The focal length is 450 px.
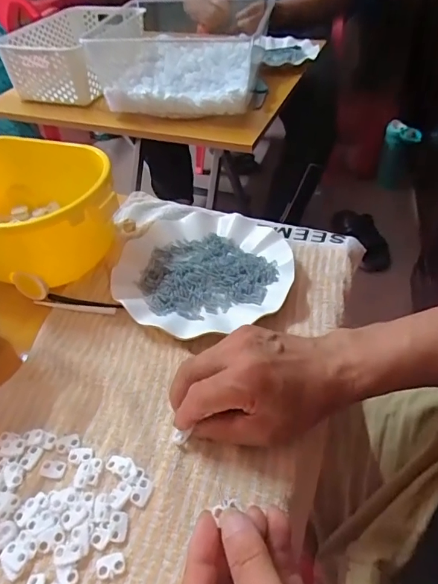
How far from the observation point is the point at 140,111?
2.588 ft

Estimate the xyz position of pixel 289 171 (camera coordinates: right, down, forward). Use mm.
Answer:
(244, -417, 1533)

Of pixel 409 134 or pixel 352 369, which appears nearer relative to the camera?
pixel 352 369

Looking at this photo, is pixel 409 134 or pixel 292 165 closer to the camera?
pixel 409 134

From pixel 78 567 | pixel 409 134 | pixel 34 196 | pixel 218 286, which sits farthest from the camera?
pixel 409 134

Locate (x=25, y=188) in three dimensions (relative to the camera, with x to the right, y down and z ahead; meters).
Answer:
(-0.256, -0.136, 0.574)

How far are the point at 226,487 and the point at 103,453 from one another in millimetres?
99

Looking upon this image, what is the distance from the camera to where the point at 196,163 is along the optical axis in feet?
5.315

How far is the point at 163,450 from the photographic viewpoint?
0.353m

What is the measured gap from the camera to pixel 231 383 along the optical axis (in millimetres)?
303

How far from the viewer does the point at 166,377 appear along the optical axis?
40.3cm

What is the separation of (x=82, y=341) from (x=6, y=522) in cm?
16.3

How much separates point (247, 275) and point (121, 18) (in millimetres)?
788

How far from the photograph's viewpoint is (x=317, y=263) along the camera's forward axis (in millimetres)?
494

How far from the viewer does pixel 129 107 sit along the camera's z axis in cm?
78.6

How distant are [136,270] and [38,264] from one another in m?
0.099

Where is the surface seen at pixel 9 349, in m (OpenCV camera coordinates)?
(-0.209, 0.057, 0.444)

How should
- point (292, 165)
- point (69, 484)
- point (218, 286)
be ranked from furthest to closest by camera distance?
point (292, 165) → point (218, 286) → point (69, 484)

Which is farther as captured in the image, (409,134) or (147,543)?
(409,134)

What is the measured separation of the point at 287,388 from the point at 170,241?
256 mm

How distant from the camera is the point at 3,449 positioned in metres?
0.354

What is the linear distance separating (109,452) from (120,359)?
8.8 centimetres

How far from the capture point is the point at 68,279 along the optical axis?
1.567 ft
